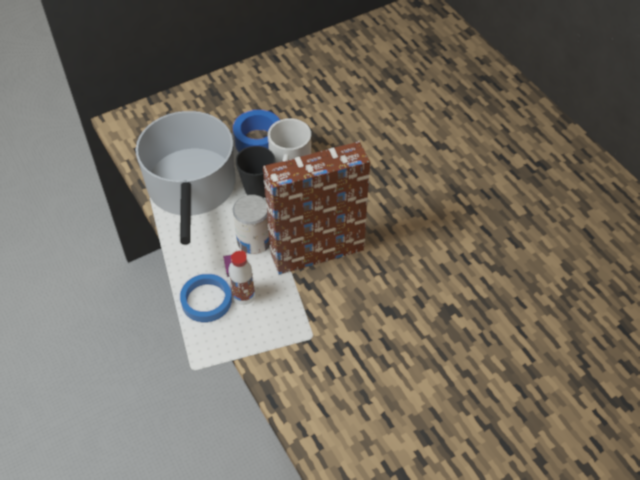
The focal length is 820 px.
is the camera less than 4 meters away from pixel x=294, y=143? Yes.
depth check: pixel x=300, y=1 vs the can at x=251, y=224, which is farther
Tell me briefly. Pixel x=300, y=1, I'd say.
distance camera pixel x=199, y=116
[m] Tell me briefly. Roughly 1.78 meters.
